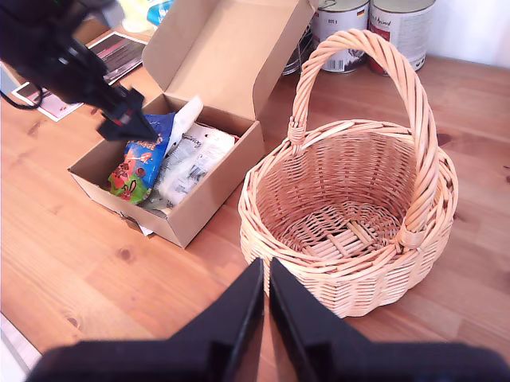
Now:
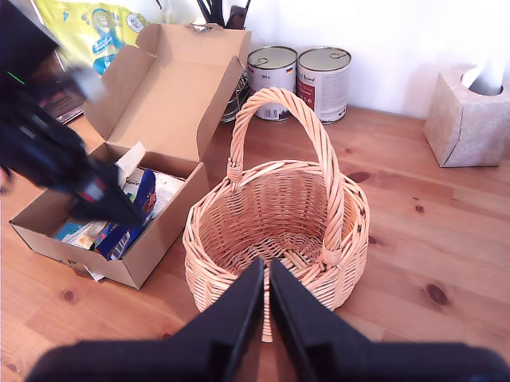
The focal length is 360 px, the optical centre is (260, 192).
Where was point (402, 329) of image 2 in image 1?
[483, 319]
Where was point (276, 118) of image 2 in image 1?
[342, 70]
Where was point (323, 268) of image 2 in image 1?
[400, 250]
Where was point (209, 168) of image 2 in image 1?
[266, 126]
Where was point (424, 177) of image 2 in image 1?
out of view
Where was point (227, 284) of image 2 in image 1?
[286, 261]
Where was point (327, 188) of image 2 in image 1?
[417, 157]
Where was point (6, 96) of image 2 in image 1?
moved
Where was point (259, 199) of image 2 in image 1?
[321, 163]
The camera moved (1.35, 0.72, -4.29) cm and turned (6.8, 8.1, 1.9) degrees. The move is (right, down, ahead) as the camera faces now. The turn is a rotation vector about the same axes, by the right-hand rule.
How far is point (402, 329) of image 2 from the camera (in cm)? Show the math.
Match in image 1: (483, 319)
Lens distortion: small
Without the rotation = (483, 319) rotated by (-6.8, -8.1, -1.9) degrees = (431, 351)
Shift in x = 431 - 402 = 29 px
Pixels from centre = 431 - 260 = 171 px
Depth = (focal length × move right - pixels from centre × move ahead) / shift = (360 × 1.35 - 171 × (-4.29)) / 29 = (486 - (-733.59)) / 29 = 1219.59 / 29 = 42.1 cm
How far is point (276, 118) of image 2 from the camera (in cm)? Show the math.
Match in image 1: (342, 70)
Lens distortion: small
Without the rotation = (342, 70) rotated by (-6.8, -8.1, -1.9) degrees = (285, 116)
Shift in x = 285 - 276 = 9 px, too small to triangulate
Depth ≈ 75.4 cm
